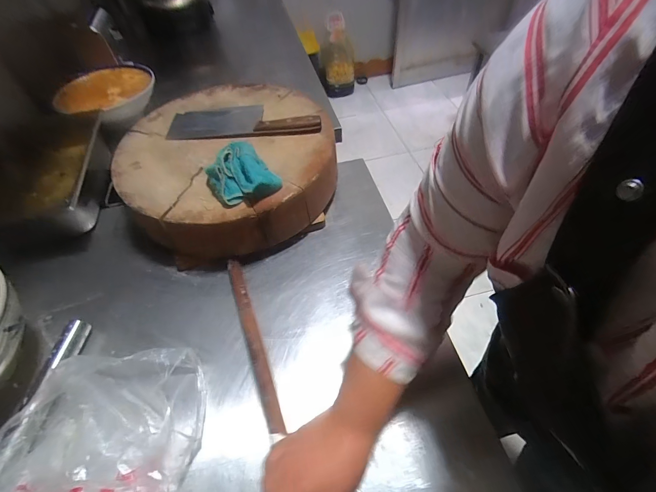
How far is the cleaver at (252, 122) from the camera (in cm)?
65.0
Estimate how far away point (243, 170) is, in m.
0.51
